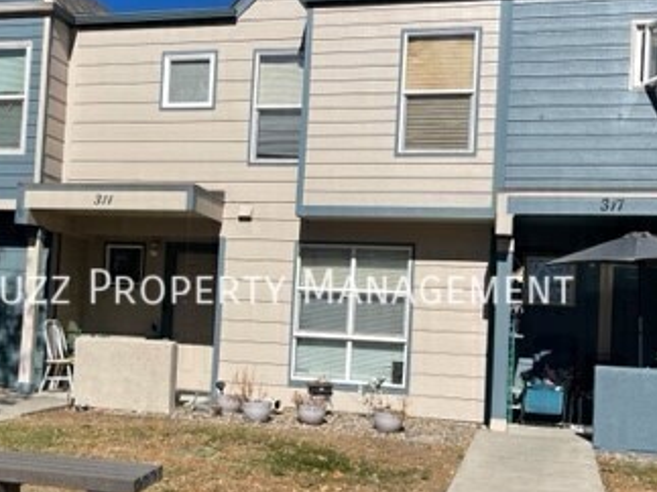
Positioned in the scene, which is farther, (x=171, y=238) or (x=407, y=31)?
(x=171, y=238)

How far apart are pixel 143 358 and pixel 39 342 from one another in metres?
2.46

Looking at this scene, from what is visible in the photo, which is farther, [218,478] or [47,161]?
[47,161]

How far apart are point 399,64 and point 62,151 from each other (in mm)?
5498

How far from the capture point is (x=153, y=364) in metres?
12.0

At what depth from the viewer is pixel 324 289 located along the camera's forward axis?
12814 millimetres

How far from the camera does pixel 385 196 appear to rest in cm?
1215

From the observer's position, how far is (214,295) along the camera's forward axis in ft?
46.6

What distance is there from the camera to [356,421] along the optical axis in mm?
11876

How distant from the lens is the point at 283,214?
1308cm

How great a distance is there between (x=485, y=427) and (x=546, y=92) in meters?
4.44

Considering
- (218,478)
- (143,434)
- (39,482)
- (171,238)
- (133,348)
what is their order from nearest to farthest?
(39,482)
(218,478)
(143,434)
(133,348)
(171,238)

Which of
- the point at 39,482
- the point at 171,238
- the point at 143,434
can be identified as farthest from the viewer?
the point at 171,238

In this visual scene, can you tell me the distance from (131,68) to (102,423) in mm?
5953

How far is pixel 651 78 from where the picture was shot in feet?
37.7

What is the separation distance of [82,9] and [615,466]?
11275mm

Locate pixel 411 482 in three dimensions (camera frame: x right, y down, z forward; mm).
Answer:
(757, 2173, 8195)

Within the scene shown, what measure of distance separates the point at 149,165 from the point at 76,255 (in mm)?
2238

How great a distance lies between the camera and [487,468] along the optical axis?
9.04m

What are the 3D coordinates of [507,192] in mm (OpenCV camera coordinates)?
(2243, -672, 11549)

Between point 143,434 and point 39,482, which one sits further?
point 143,434

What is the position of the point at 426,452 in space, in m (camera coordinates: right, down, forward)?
(1.07, 2.29, 9.92)

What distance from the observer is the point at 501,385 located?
11.8 m
